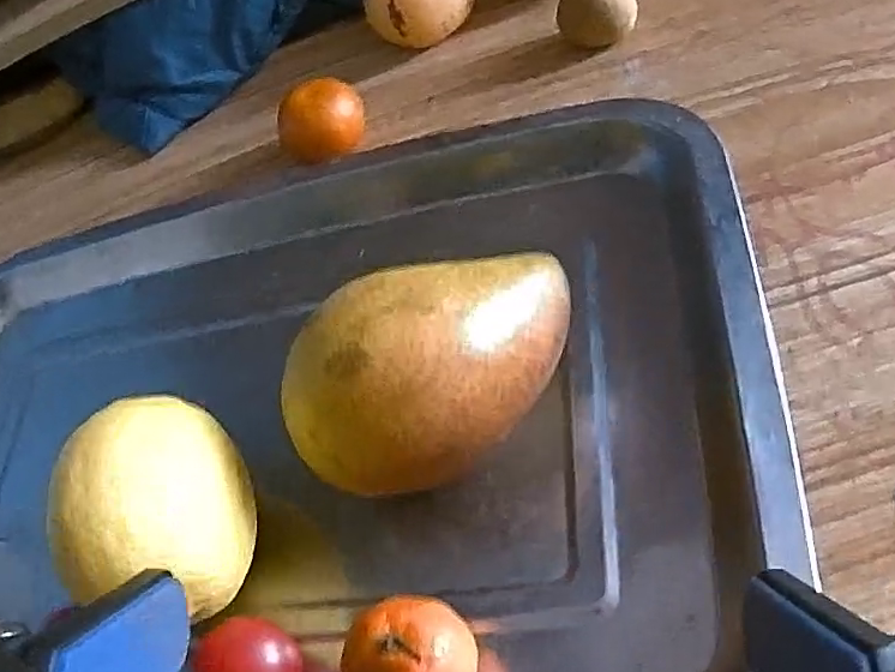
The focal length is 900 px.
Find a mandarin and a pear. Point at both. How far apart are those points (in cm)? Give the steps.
Mandarin: pixel (408, 663), depth ≈ 17.6 cm
Pear: pixel (426, 372), depth ≈ 19.3 cm
Offset in the image plane ≈ 5.9 cm
Depth offset = 19.3 - 17.6 = 1.7 cm
Straight-line distance = √(offset in the image plane² + depth offset²) = √(5.9² + 1.7²) = 6.1 cm
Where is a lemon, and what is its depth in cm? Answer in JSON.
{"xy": [150, 504], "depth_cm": 19.8}
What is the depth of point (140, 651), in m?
0.108
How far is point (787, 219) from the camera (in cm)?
24.1
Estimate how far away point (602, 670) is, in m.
0.186
